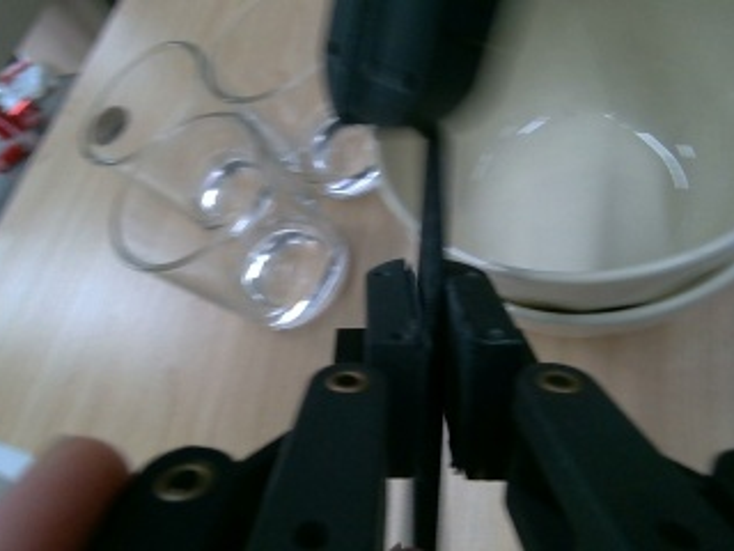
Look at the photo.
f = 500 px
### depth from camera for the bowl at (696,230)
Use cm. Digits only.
15.9

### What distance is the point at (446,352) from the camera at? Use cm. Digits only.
8.4

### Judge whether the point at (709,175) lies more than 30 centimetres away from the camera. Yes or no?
no

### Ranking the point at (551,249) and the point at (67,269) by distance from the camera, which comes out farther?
point at (67,269)

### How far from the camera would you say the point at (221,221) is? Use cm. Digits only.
28.5

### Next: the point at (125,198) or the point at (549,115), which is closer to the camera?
point at (549,115)

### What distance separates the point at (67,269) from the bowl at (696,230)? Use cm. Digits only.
36.8

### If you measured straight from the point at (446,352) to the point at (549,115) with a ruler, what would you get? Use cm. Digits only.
14.8

